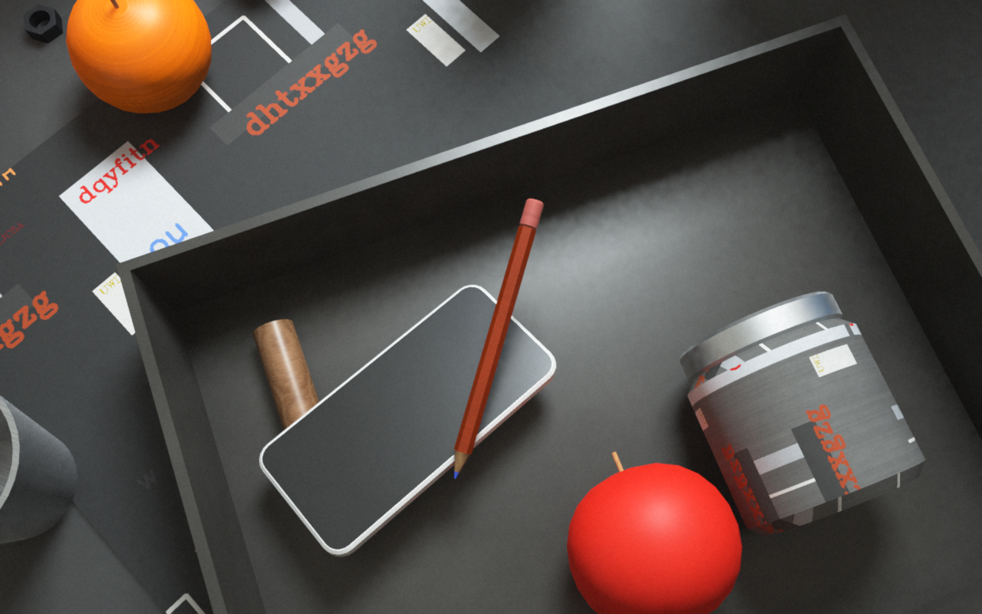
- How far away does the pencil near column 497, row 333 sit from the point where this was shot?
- I'd estimate 18.0 inches.
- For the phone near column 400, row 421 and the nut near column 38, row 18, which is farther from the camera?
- Farther: the nut
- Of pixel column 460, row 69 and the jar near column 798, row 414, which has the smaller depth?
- The jar near column 798, row 414.
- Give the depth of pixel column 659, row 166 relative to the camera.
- 21.6 inches or so.
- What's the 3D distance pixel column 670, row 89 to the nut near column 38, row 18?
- It's about 15.5 inches.
